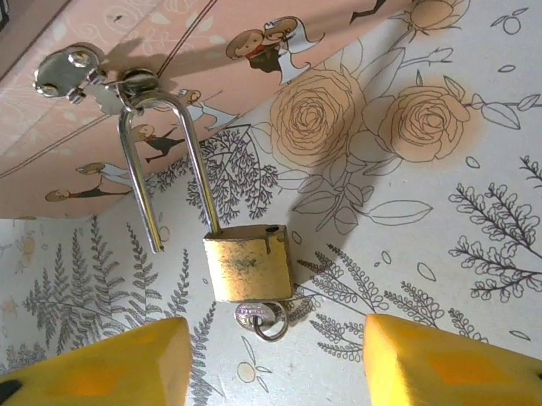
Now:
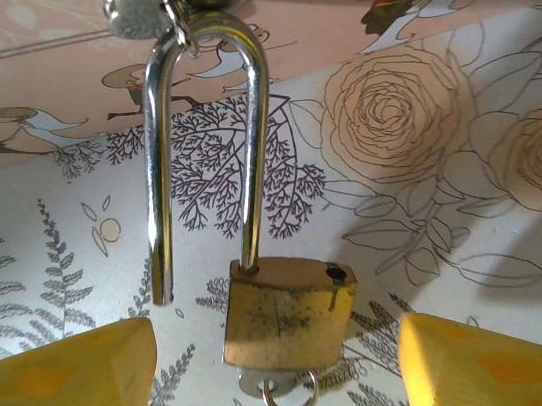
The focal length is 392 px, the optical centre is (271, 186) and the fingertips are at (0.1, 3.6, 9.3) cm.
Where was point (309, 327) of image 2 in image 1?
[257, 266]
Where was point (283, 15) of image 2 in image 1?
[196, 80]
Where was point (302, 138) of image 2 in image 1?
[261, 148]
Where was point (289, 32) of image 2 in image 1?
[211, 87]
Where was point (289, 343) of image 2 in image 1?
[248, 279]
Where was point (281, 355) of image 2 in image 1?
[246, 289]
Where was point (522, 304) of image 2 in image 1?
[418, 235]
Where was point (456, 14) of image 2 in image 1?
[324, 42]
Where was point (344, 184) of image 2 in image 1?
[289, 173]
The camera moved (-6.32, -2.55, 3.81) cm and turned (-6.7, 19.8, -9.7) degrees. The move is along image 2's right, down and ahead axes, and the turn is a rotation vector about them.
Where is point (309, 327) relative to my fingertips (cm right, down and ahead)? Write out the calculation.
In image 1: (257, 266)
Lens distortion: small
Corrected for the turn = (257, 266) rotated by (6.7, -19.8, 9.7) degrees = (105, 208)
Parallax in x = 105 − 309 = -204 px
Pixels from centre = 105 − 271 = -166 px
Depth = (focal length × move right − pixels from centre × move ahead) / parallax = (392 × (-6.32) − (-166) × 3.81) / (-204) = (-2477.44 − (-632.46)) / (-204) = -1844.98 / (-204) = 9.0 cm
Right of the camera = (x − centre x) × depth / focal length = (309 − 271) × 9.0 / 392 = 0.9 cm
Down from the camera = (y − centre y) × depth / focal length = (327 − 186) × 9.0 / 392 = 3.2 cm
Offset = (right, down, depth) − fingertips = (0.9, 3.2, 9.0) − (0.1, 3.6, 9.3) = (0.8, -0.4, -0.3) cm
Between the fingers? yes
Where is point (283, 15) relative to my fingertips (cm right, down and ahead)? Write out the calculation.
In image 1: (196, 80)
Lens distortion: small
Corrected for the turn = (196, 80) rotated by (6.7, -19.8, 9.7) degrees = (60, -16)
Parallax in x = 60 − 283 = -223 px
Pixels from centre = 60 − 271 = -211 px
Depth = (focal length × move right − pixels from centre × move ahead) / parallax = (392 × (-6.32) − (-211) × 3.81) / (-223) = (-2477.44 − (-803.91)) / (-223) = -1673.53 / (-223) = 7.5 cm
Right of the camera = (x − centre x) × depth / focal length = (283 − 271) × 7.5 / 392 = 0.2 cm
Down from the camera = (y − centre y) × depth / focal length = (15 − 186) × 7.5 / 392 = -3.3 cm
Offset = (right, down, depth) − fingertips = (0.2, -3.3, 7.5) − (0.1, 3.6, 9.3) = (0.1, -6.9, -1.8) cm
Between the fingers? no
